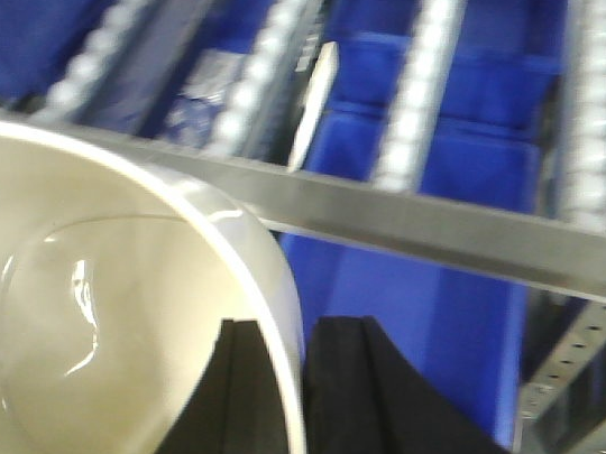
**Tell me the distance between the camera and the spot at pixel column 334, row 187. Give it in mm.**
Around 433 mm.

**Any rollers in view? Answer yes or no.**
Yes

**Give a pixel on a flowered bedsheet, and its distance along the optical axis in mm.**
No flowered bedsheet in view, so I can't say.

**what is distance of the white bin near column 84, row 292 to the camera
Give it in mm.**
It's 172 mm away.

